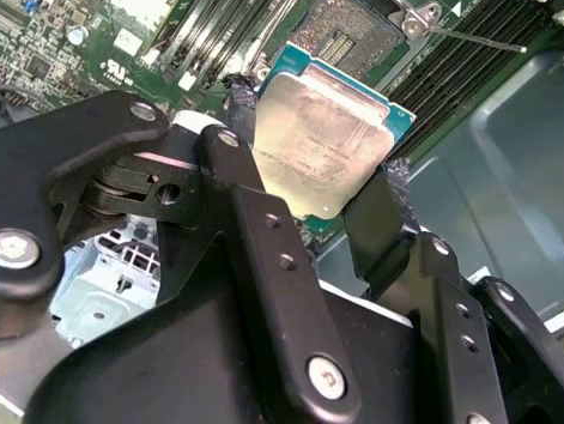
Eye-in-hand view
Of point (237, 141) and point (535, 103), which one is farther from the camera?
point (535, 103)
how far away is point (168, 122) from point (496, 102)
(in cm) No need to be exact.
23
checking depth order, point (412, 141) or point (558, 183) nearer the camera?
point (558, 183)
